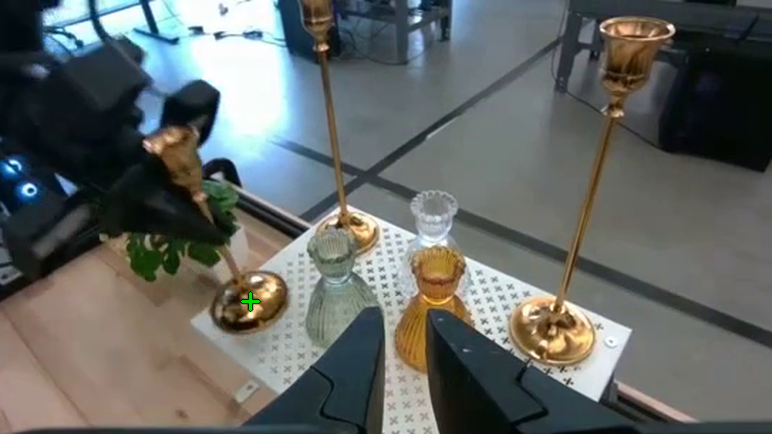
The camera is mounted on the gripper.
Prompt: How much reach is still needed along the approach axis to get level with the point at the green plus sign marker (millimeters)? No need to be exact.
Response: 271 millimetres

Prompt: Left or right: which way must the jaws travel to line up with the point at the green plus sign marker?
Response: Left

